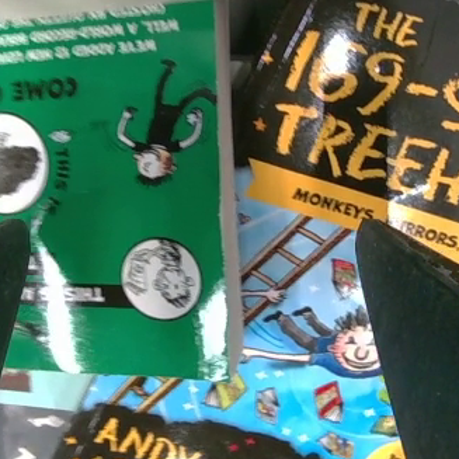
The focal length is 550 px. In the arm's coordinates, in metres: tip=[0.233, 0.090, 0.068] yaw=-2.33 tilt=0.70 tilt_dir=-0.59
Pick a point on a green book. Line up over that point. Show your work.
Green book: pixel (37, 136)
Where the gripper would land: (191, 230)
Error right in the image ≈ -0.044 m
Error up in the image ≈ 0.023 m
Image right, in the arm's axes = (cos(yaw), sin(yaw)) = (cos(-2.33), sin(-2.33)) = (-0.688, -0.725)
Image up, in the arm's axes = (-sin(yaw), cos(yaw)) = (0.725, -0.688)
Move = error right * image right + error up * image up = -0.044 * (-0.688, -0.725) + 0.023 * (0.725, -0.688) = (0.047, 0.016) m
Target = tip + move = (0.233, 0.090) + (0.047, 0.016) = (0.280, 0.106) m
Length of the move = sqrt(0.047^2 + 0.016^2) = 0.050 m
Already lined up (within 0.02 m)? 0.050 >= 0.02, so no
